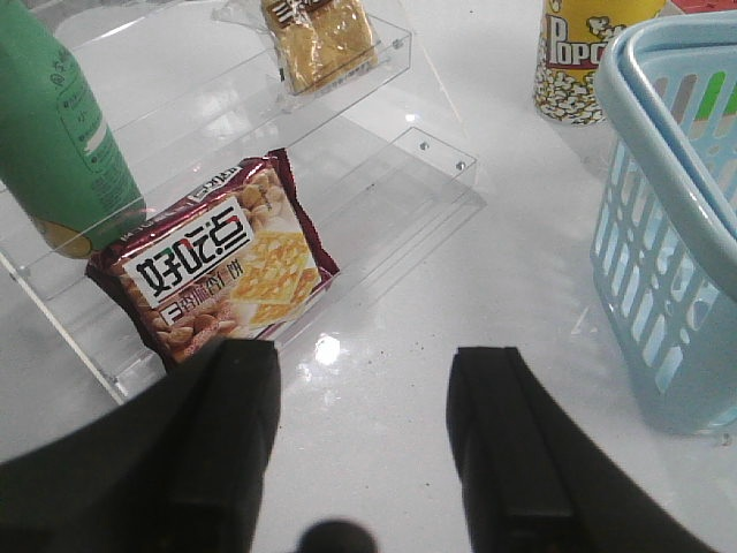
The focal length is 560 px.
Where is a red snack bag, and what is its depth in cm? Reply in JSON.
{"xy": [232, 262], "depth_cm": 37.4}
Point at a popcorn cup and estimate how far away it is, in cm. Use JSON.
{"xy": [577, 28], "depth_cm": 50.3}
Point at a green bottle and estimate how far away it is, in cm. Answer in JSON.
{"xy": [65, 172], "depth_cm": 31.5}
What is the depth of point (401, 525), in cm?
34.8
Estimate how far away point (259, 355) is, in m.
0.110
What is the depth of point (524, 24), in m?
0.714
